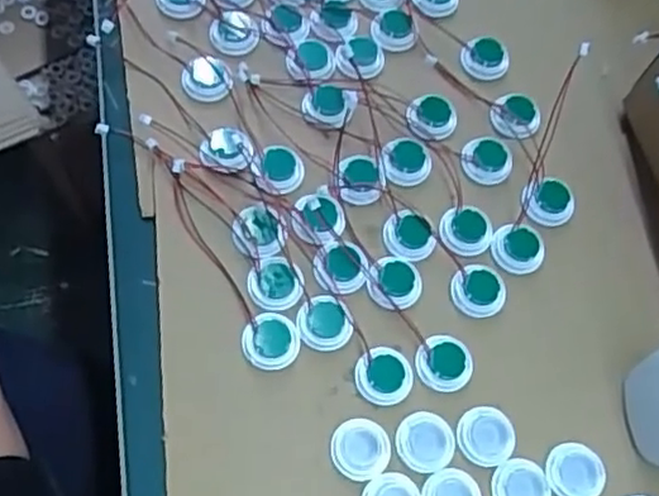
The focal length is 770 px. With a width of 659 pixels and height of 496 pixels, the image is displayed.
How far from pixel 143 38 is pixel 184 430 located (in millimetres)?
180

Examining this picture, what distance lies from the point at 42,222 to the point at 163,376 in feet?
2.56

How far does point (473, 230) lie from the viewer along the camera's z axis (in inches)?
13.15

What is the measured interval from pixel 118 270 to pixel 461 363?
0.481ft

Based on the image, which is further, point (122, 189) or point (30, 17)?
point (30, 17)

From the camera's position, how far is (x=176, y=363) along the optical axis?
302 millimetres

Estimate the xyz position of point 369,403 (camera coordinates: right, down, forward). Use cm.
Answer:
(1.6, 6.1, 30.5)

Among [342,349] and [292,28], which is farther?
[292,28]

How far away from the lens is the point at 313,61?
1.177ft

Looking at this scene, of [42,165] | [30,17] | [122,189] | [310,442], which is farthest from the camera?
[30,17]

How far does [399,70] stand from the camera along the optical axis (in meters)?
0.37

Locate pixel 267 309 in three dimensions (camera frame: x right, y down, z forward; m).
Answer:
(-0.025, 0.025, 0.312)

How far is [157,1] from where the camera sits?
14.29 inches

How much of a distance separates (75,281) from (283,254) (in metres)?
0.80

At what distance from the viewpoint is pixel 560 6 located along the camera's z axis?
0.41 metres

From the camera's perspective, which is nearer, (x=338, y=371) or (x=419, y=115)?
(x=338, y=371)

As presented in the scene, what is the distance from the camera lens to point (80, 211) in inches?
38.97

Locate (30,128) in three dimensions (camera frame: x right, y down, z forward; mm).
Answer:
(-328, -131, 832)

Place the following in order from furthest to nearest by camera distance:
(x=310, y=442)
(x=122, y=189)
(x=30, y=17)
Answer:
(x=30, y=17)
(x=122, y=189)
(x=310, y=442)

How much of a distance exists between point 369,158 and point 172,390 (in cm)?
13.0

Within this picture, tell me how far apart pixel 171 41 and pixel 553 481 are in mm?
250

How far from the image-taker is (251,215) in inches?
12.58

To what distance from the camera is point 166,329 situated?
12.06 inches
